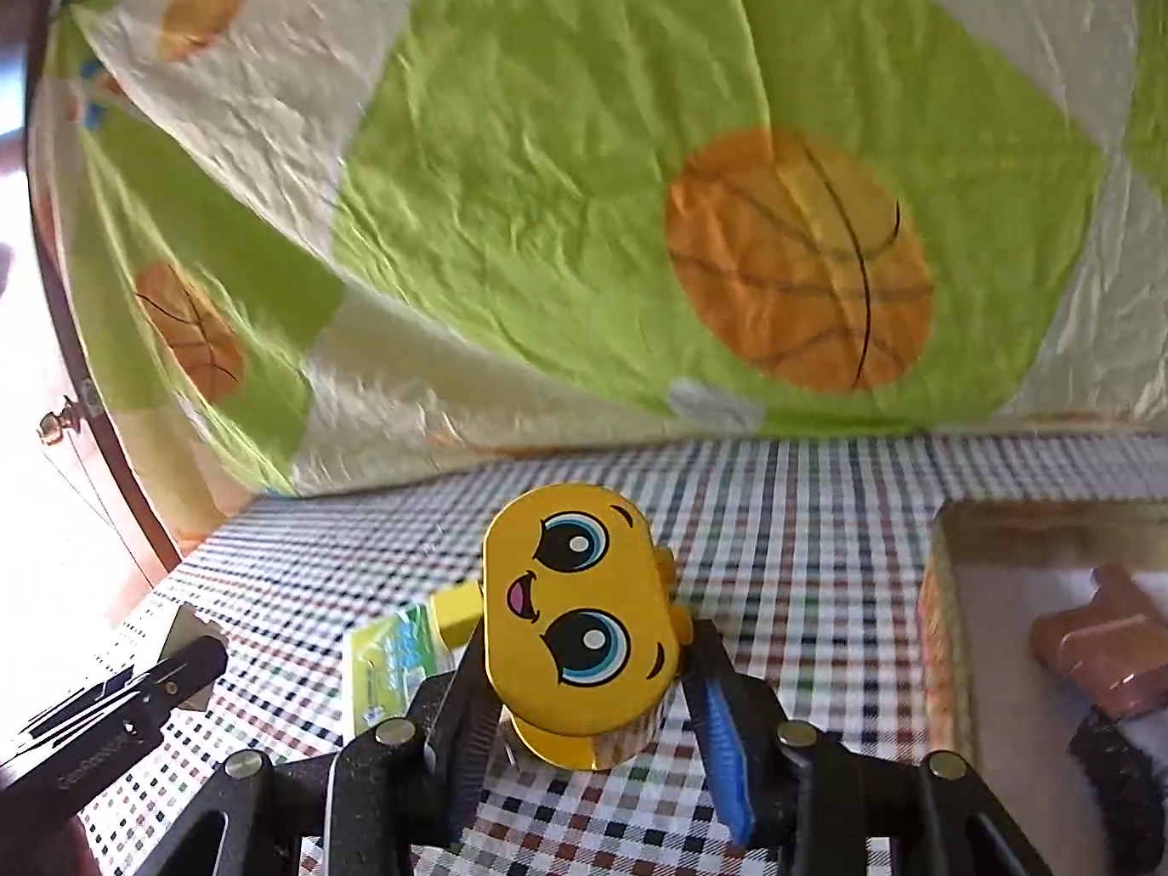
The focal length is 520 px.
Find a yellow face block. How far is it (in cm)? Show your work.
Pixel: (583, 647)
Endpoints: (484, 614), (670, 606)
Span in pixels = √((670 - 484)² + (614 - 606)²) = 186 px
Real span ≈ 3.8 cm
Distance from the camera = focal length · real span / span in pixels = 520 · 3.8 / 186 = 10.6 cm
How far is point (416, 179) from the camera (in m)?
0.266
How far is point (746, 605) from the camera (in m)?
0.233
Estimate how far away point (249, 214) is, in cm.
31.9
